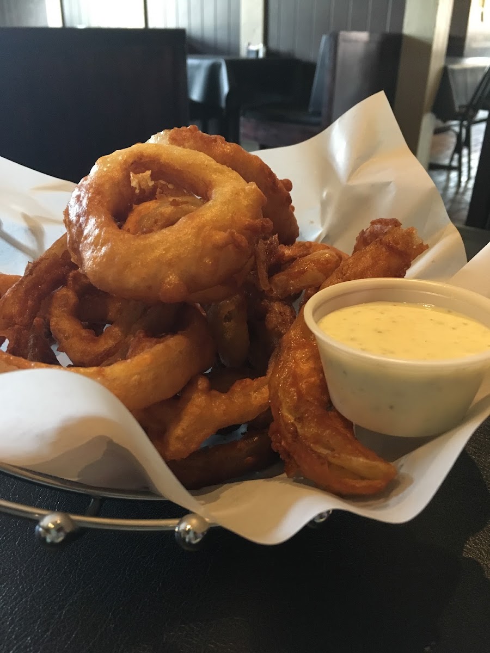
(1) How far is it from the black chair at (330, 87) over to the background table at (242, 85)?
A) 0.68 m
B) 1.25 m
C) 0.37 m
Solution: A
